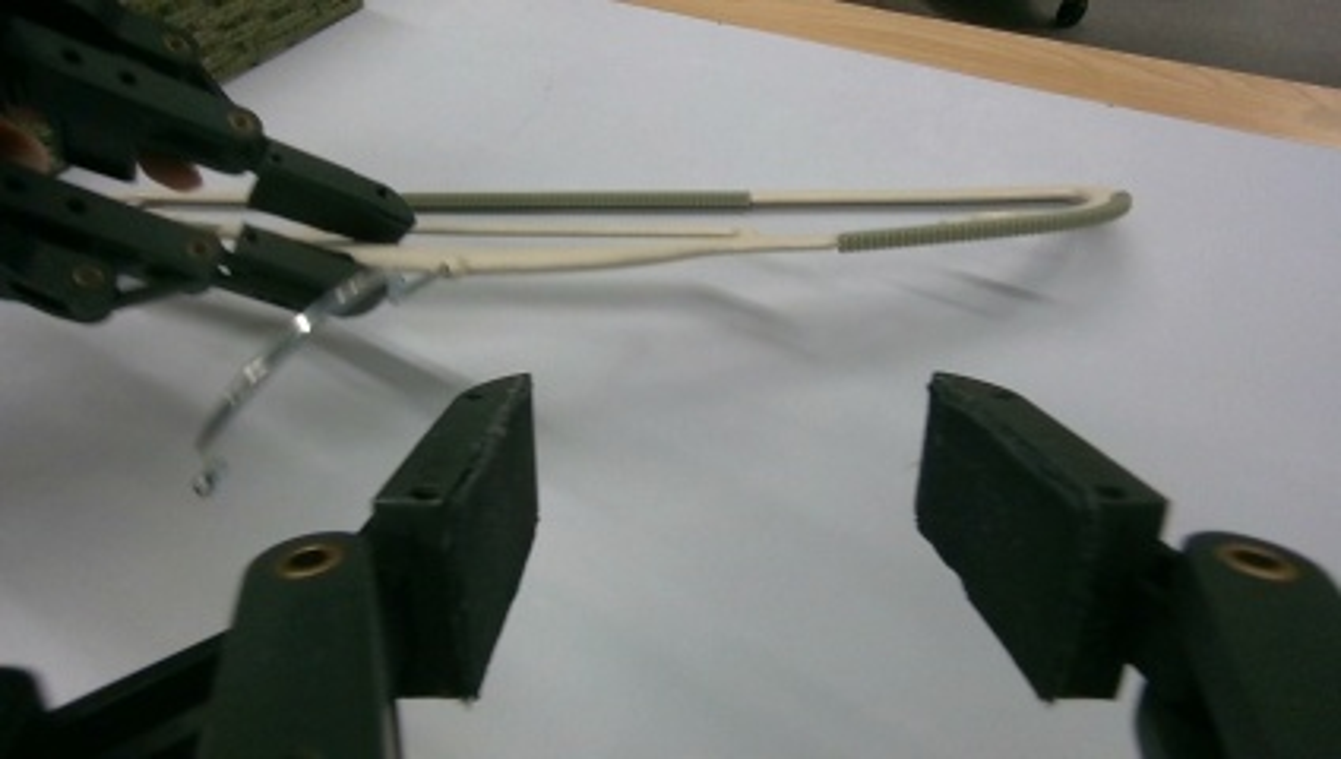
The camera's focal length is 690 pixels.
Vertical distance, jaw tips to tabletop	8.5 cm
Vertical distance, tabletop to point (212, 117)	9.0 cm
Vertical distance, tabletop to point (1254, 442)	0.0 cm
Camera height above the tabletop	17.8 cm
